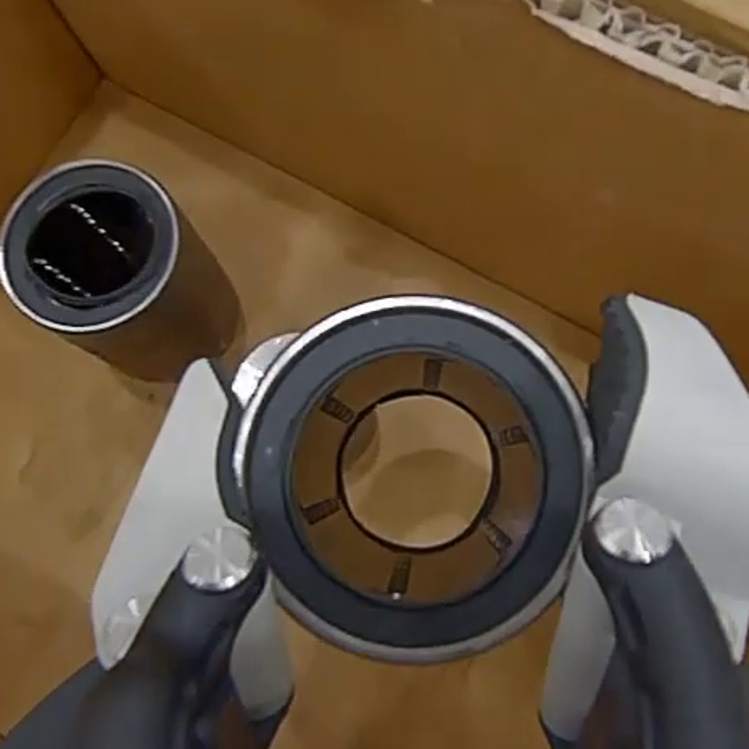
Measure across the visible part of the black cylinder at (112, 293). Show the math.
Physical size ≈ 4.7 cm
Opposite edges: (82, 347), (169, 196)
Size in pixels = √((169 − 82)² + (347 − 196)²) = 174 px
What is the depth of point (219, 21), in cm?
20.3
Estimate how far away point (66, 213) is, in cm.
21.5
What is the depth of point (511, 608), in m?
0.098
